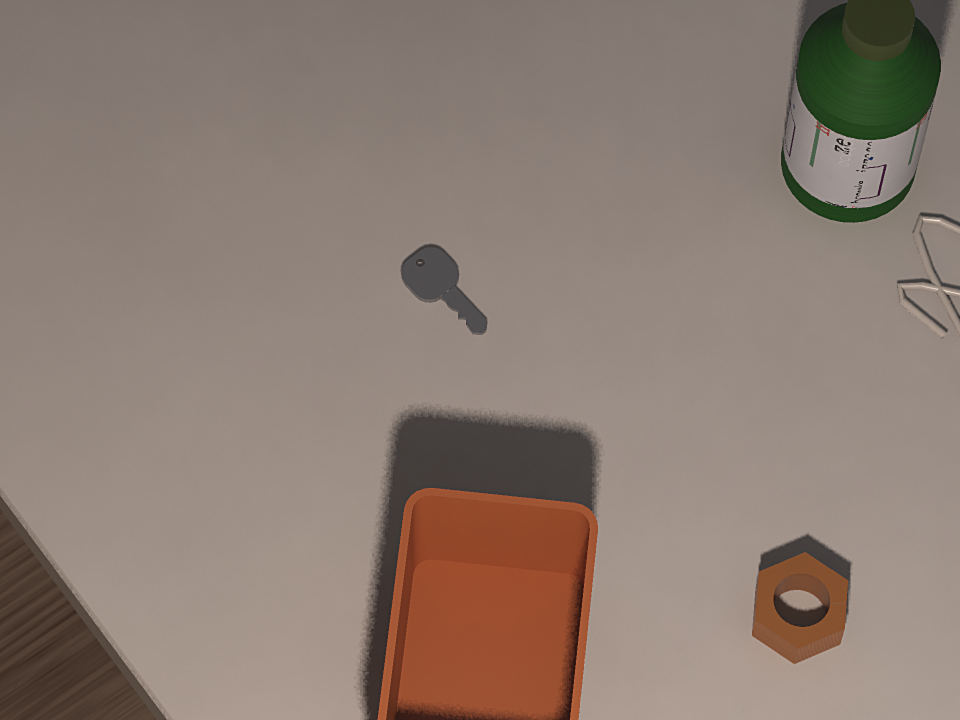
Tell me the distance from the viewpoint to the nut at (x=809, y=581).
The z-distance from the camera to the nut at (x=809, y=581) is 1.64 metres.
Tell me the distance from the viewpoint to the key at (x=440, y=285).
The z-distance from the camera to the key at (x=440, y=285) is 1.71 metres.
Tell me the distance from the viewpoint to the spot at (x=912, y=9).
The z-distance from the camera to the spot at (x=912, y=9) is 1.61 metres.
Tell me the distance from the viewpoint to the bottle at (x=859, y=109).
The z-distance from the camera to the bottle at (x=859, y=109) is 1.63 metres.
